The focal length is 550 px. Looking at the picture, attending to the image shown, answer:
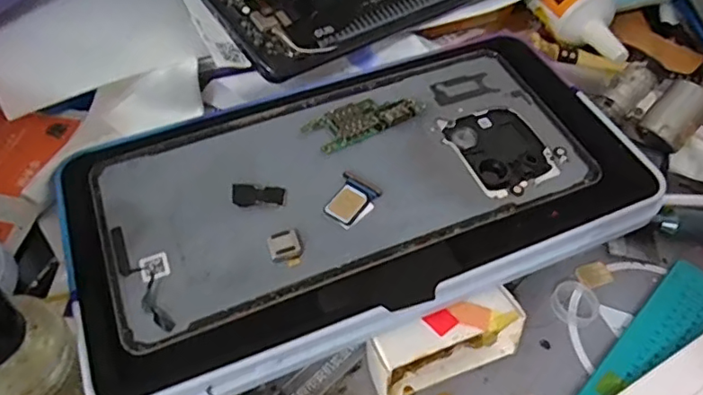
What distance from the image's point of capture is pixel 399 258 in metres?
0.167

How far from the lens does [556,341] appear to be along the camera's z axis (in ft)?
0.620

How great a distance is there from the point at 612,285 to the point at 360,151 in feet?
0.349

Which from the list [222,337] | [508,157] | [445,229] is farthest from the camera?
[508,157]

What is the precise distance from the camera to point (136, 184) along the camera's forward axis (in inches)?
7.35

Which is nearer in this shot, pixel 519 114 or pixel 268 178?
pixel 268 178

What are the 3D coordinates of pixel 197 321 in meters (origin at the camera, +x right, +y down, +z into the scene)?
(-0.044, 0.035, 0.156)

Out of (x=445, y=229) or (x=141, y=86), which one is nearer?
(x=445, y=229)

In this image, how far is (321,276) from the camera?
6.47 inches

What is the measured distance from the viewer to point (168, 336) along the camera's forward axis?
0.153 m

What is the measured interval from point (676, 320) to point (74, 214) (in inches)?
8.07

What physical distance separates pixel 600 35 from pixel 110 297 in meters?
0.230

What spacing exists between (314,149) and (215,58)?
5.5cm

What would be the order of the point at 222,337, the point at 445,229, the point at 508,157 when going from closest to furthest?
1. the point at 222,337
2. the point at 445,229
3. the point at 508,157

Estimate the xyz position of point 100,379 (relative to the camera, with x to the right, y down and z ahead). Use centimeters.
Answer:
(-6.4, 4.7, 14.1)

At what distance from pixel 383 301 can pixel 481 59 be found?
0.118 meters

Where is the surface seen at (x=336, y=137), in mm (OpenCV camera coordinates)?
(-5, -21, 195)

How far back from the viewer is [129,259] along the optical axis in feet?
0.553

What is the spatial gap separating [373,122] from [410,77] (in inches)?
1.18

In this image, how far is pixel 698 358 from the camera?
0.568ft

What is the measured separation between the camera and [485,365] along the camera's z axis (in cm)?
18.0

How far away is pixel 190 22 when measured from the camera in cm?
21.8

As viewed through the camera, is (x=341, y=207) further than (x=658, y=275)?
No
